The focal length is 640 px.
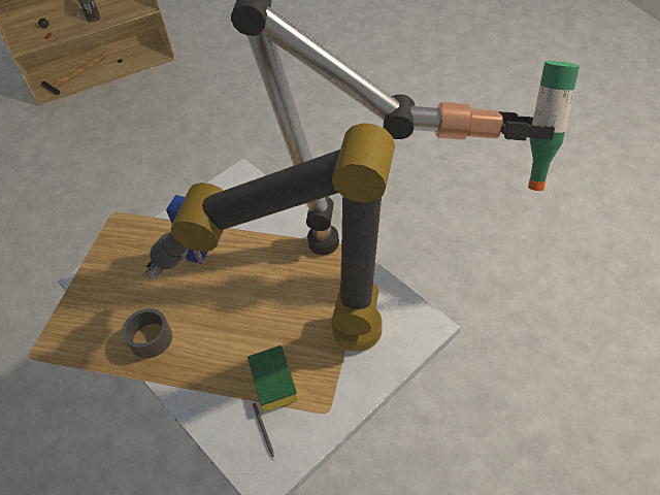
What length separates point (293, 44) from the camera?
1060mm

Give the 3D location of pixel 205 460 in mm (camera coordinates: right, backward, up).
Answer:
(-367, -1925, -630)

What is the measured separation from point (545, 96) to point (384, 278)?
532mm

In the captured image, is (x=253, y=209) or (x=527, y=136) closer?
(x=253, y=209)

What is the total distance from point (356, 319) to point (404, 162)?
1484mm

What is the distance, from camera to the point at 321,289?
143.7 centimetres

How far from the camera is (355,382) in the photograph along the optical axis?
1.29 meters

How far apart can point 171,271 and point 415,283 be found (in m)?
1.01

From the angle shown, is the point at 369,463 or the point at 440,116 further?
the point at 369,463

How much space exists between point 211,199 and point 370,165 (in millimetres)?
303

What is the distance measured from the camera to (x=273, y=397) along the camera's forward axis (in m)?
1.25

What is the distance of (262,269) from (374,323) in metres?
0.31

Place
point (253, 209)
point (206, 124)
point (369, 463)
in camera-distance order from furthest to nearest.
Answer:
point (206, 124), point (369, 463), point (253, 209)

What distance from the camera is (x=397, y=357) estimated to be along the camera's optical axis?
1320 mm

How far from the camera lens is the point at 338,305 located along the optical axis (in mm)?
1263

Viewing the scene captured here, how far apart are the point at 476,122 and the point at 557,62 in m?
0.18

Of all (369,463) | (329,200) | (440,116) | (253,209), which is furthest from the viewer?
(369,463)

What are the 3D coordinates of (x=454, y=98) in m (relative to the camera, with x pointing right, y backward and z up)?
(0.553, -2.848, 0.663)

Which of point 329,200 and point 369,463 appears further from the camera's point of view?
point 369,463

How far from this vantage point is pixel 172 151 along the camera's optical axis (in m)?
2.76

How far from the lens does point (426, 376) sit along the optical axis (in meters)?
2.03

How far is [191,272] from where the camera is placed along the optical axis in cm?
149.2

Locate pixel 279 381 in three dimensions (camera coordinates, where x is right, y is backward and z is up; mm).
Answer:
(-98, -1266, -261)
